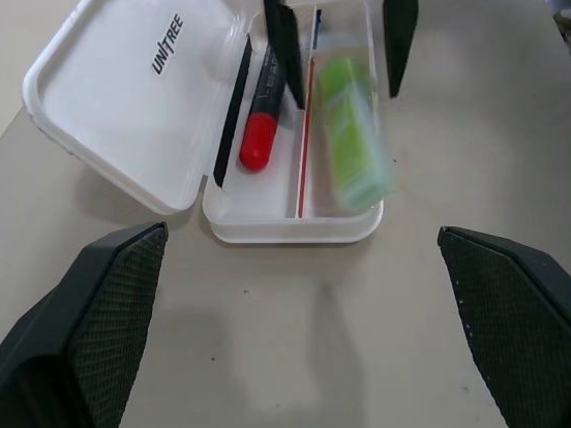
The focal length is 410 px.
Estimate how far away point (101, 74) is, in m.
0.18
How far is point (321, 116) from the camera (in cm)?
23.2
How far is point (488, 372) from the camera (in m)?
0.08
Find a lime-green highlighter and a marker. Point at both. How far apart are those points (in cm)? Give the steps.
Lime-green highlighter: pixel (360, 166), depth ≈ 18.1 cm
Marker: pixel (266, 107), depth ≈ 23.3 cm
Gap in the image plane ≈ 5.9 cm
Depth gap = 23.3 - 18.1 = 5.2 cm
Distance = sqrt(gap in the image plane^2 + depth gap^2) = sqrt(5.9^2 + 5.2^2) = 7.9 cm
